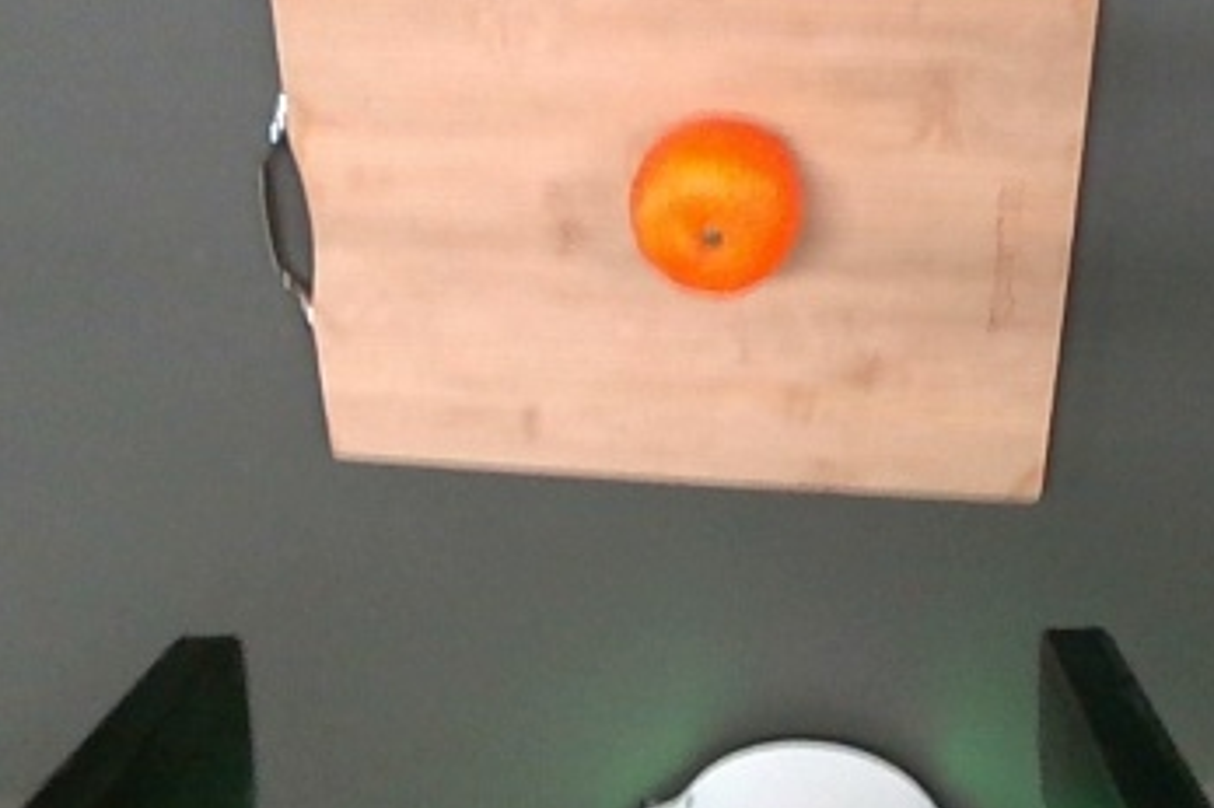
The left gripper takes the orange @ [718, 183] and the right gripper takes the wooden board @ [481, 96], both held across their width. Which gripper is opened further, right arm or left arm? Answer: right arm
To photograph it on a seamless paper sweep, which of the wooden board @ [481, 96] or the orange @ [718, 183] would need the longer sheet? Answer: the wooden board
